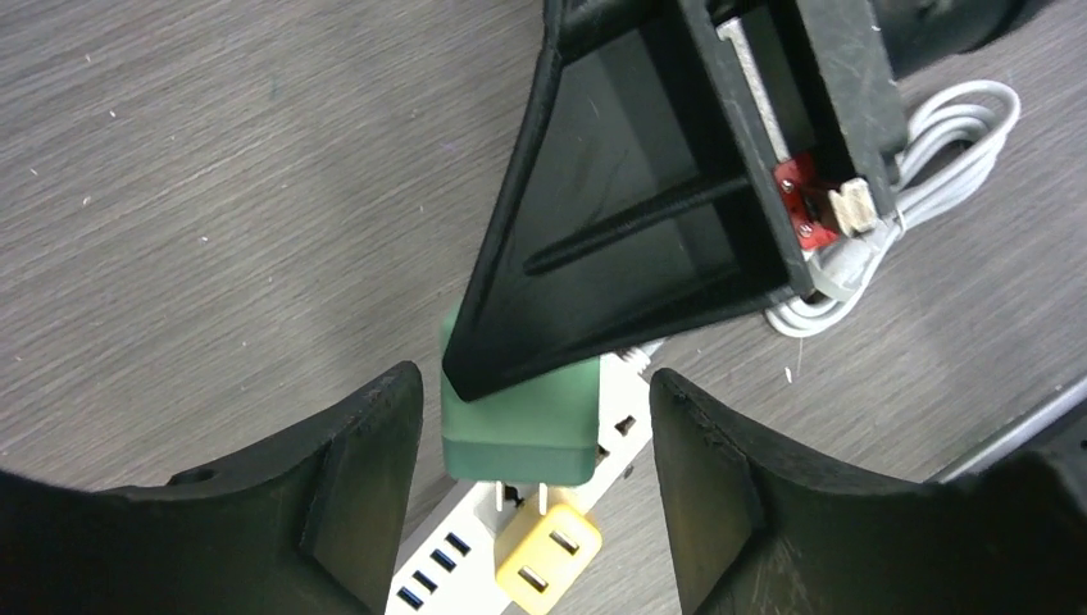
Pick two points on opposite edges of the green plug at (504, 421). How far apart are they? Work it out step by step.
True size ≈ 3.8 cm
Opposite edges: (442, 421), (597, 421)
Size in the image = 597 − 442 = 155 px
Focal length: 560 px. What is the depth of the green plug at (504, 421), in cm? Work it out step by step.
Depth = focal length × true size ÷ size in the image = 560 × 3.8 ÷ 155 = 13.7 cm
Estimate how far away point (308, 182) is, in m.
0.267
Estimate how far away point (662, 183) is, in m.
0.109
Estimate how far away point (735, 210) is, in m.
0.105
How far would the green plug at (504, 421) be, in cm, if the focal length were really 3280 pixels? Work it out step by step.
Depth = focal length × true size ÷ size in the image = 3280 × 3.8 ÷ 155 = 80.4 cm
